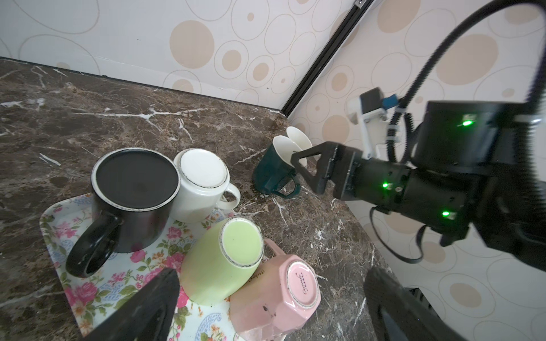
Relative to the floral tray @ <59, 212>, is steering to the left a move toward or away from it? Toward.
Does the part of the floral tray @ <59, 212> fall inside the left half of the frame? Yes.
